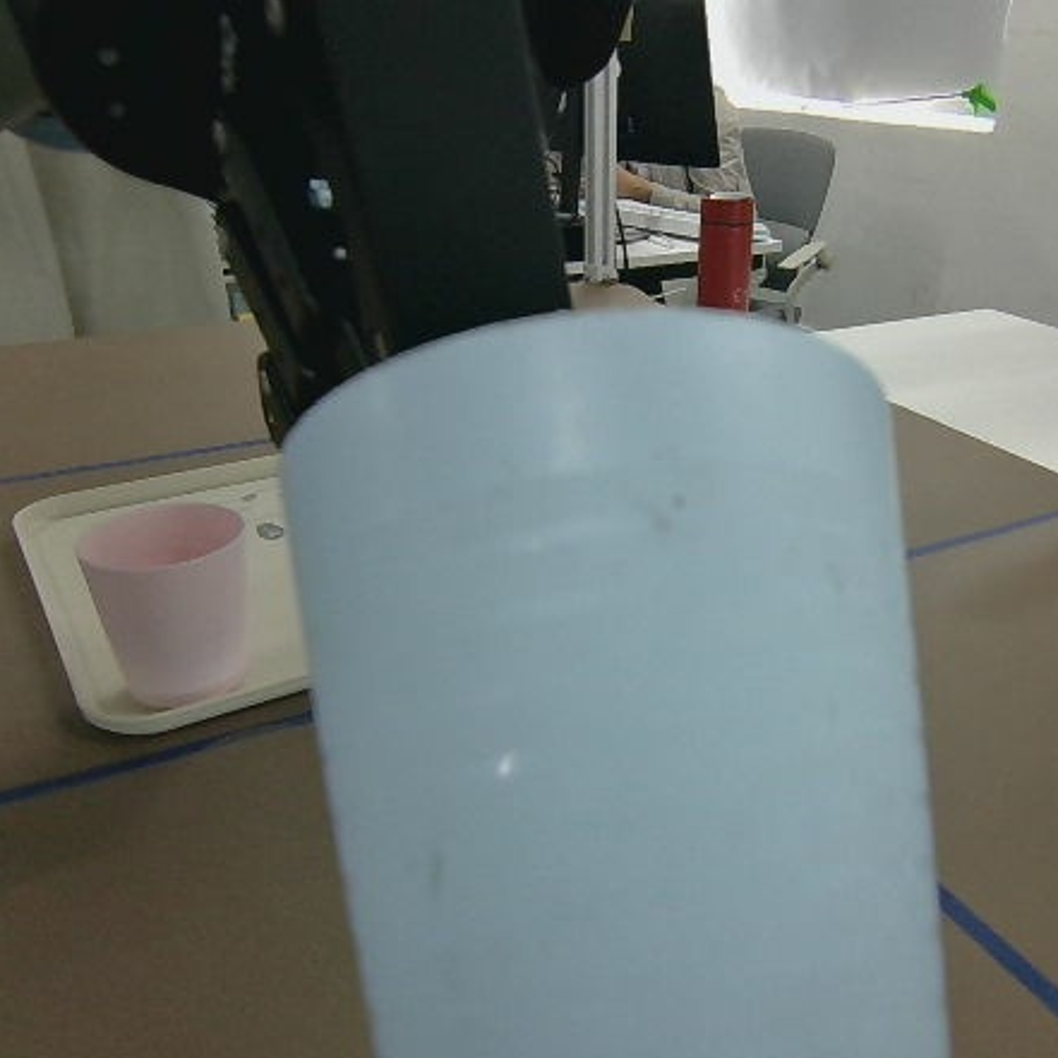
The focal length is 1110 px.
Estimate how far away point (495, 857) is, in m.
0.101
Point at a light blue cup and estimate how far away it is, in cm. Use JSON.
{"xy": [596, 543], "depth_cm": 10.0}
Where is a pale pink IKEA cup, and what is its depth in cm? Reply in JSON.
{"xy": [164, 572], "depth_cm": 50.7}
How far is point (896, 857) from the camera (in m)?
0.110
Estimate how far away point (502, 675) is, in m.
0.101
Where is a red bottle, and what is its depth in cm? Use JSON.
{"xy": [725, 212], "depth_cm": 129.4}
